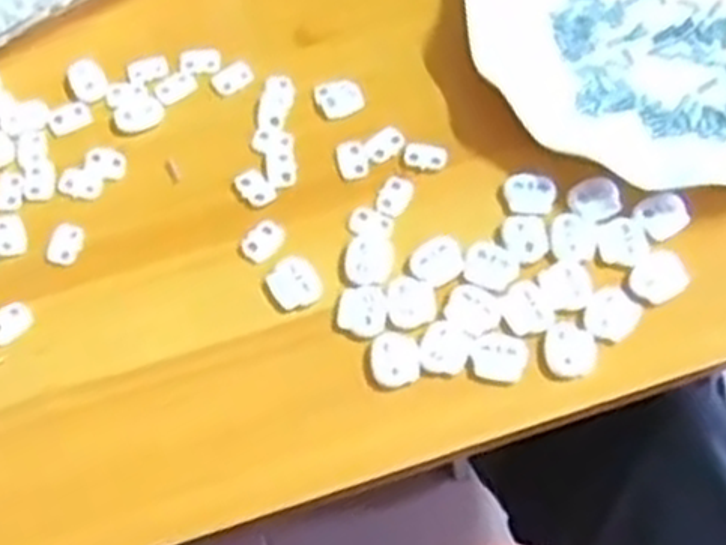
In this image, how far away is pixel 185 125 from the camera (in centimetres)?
49.5

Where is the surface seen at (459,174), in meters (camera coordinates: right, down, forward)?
(0.042, -0.043, 0.483)

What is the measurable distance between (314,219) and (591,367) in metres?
0.132

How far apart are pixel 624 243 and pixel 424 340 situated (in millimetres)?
97

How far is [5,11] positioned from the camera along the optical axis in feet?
1.618

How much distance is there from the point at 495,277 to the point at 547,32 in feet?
0.428

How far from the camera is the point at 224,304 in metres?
0.454

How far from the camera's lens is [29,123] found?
0.492 m

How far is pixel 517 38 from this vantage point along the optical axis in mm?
500

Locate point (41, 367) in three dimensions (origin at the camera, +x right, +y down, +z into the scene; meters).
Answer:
(-0.133, 0.039, 0.437)

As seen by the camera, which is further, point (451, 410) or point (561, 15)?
point (561, 15)

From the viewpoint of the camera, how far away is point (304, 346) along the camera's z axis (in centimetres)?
44.4

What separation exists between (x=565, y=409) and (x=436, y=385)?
5.3cm

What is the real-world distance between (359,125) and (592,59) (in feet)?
0.371

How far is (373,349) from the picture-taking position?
44.2 cm

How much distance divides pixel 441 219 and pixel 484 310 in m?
0.047

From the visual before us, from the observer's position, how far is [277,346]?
0.445 m

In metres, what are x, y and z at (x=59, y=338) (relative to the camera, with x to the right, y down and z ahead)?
(-0.127, 0.028, 0.444)

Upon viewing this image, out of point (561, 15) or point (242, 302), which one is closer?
point (242, 302)

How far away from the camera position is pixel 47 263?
0.463 meters
